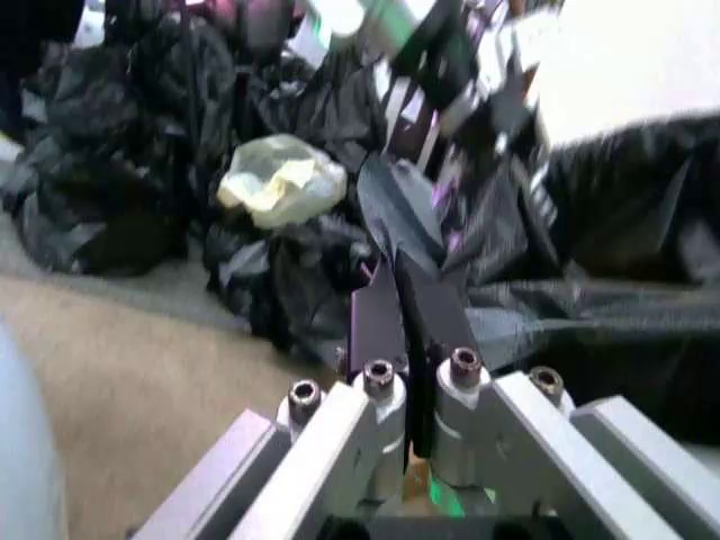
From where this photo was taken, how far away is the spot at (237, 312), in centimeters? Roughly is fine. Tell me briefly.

Maybe 71 centimetres.

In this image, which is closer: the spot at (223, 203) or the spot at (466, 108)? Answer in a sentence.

The spot at (466, 108) is closest.

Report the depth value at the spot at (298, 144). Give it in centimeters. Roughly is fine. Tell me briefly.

85 centimetres from the camera.

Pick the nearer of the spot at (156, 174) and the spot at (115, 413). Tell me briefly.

The spot at (115, 413), I think.

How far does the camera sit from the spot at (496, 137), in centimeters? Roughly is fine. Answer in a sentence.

I'd estimate 27 centimetres.

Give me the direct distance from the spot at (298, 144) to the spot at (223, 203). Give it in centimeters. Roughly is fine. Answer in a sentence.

It comes to 20 centimetres.

